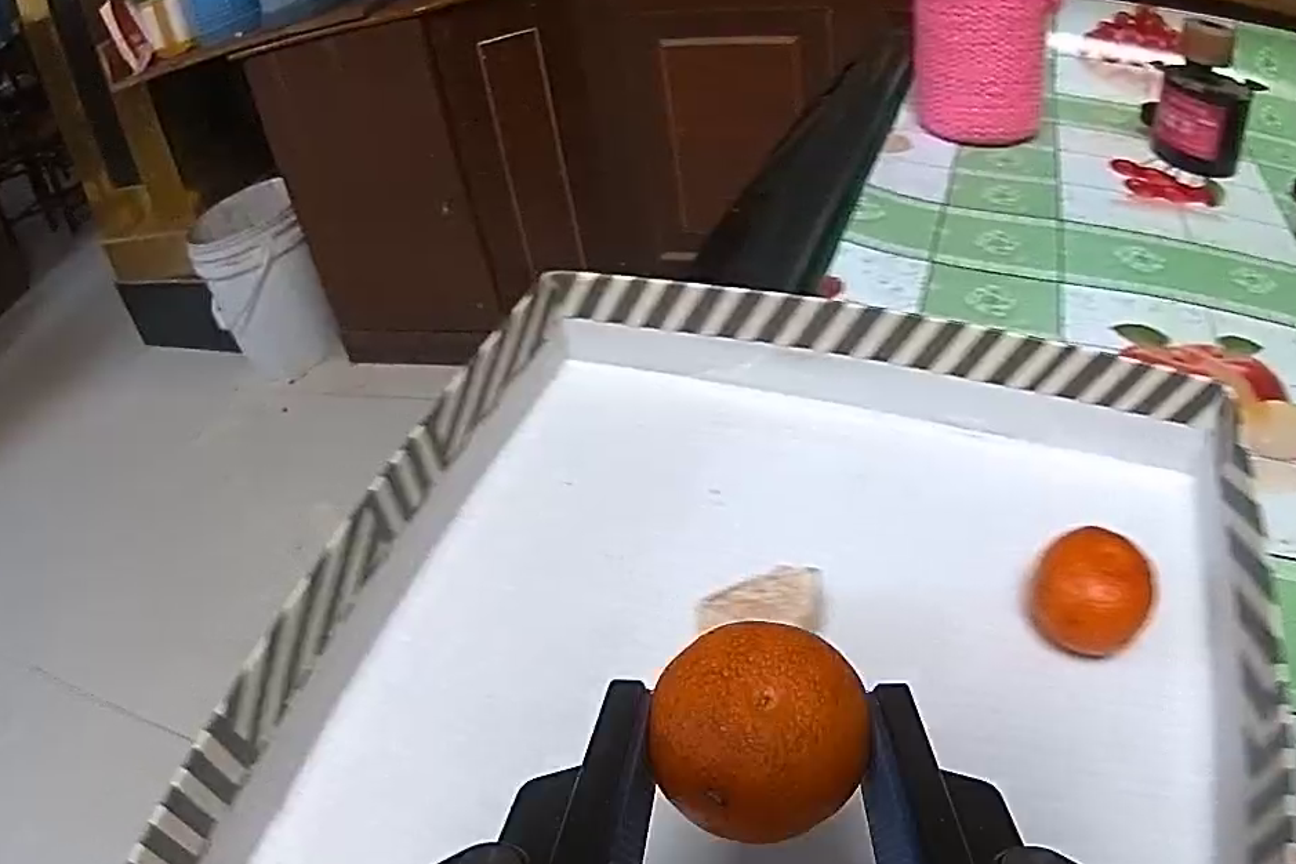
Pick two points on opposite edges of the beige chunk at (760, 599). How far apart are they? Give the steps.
Physical size: about 3.0 cm
Edge pixels: (700, 600), (824, 598)
Size in the image = sqrt((824 - 700)^2 + (600 - 598)^2) = 124 px
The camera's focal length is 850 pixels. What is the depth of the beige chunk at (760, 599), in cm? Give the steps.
Distance from the camera = focal length * physical size / size in the image = 850 * 3.0 / 124 = 20.6 cm
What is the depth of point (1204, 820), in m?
0.17
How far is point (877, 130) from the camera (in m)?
0.46
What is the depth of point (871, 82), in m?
0.52
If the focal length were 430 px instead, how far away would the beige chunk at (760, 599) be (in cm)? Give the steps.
Distance from the camera = focal length * physical size / size in the image = 430 * 3.0 / 124 = 10.4 cm
